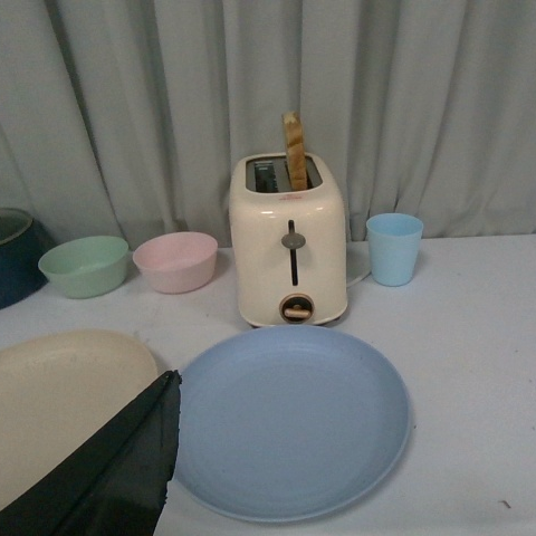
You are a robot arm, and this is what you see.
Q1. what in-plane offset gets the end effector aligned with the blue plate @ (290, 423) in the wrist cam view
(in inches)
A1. The in-plane displacement between the gripper axis and the blue plate @ (290, 423) amounts to 0.9 inches to the left and 10.1 inches down.

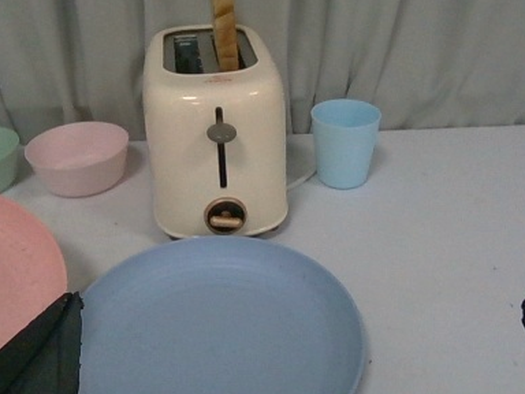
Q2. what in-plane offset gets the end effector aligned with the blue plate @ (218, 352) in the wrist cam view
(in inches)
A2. The in-plane displacement between the gripper axis and the blue plate @ (218, 352) amounts to 0.9 inches to the left and 10.0 inches down.

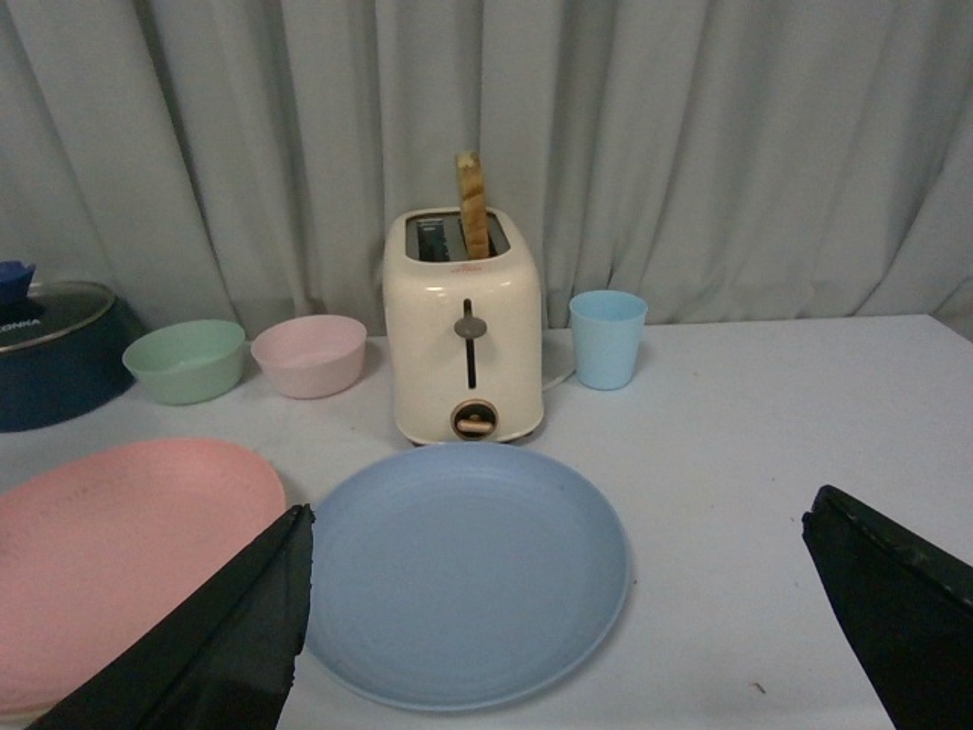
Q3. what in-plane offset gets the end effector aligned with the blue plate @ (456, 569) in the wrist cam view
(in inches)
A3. The in-plane displacement between the gripper axis and the blue plate @ (456, 569) amounts to 1.2 inches to the left and 10.0 inches down.

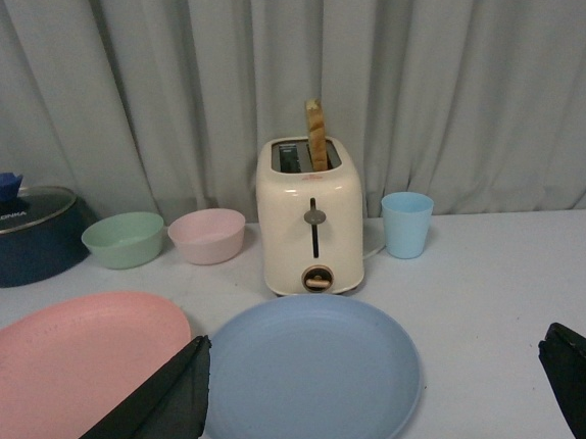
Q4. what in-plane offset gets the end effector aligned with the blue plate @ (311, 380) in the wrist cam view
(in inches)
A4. The in-plane displacement between the gripper axis and the blue plate @ (311, 380) amounts to 1.0 inches to the left and 10.1 inches down.

